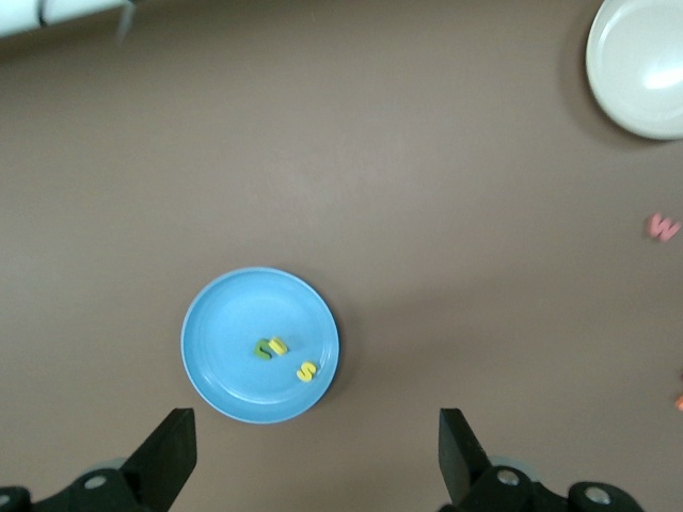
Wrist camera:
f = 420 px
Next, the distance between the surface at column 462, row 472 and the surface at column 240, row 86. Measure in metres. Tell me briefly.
Looks like 0.515 m.
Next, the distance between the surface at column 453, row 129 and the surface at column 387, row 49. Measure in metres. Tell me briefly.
Looks like 0.128 m.
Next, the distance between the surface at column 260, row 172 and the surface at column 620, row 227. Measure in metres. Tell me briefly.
Looks like 0.459 m.
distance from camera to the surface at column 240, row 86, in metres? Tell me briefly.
0.518 m or so.
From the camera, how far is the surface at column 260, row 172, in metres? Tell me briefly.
0.524 m.
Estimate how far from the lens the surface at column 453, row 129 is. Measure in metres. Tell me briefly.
About 0.513 m from the camera.
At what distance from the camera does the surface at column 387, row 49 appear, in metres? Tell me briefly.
Estimated at 0.510 m.
